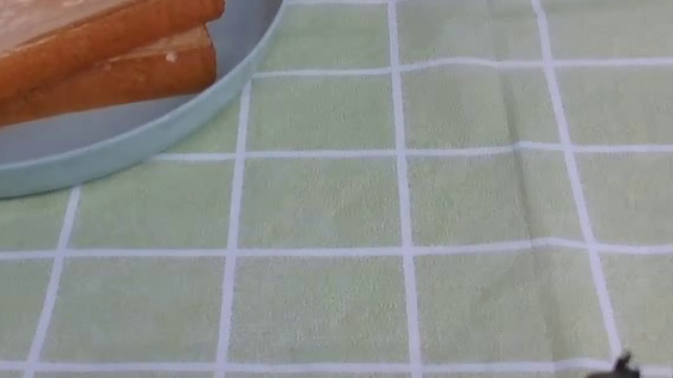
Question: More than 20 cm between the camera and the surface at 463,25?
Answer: yes

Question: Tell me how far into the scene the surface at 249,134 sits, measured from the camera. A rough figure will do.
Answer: approx. 33 cm

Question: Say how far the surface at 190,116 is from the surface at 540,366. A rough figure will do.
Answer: approx. 12 cm

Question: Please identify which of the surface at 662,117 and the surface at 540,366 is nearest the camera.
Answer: the surface at 540,366

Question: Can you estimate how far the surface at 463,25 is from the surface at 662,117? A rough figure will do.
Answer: approx. 7 cm

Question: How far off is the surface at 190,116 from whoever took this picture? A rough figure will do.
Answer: approx. 31 cm

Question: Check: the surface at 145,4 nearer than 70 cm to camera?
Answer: yes

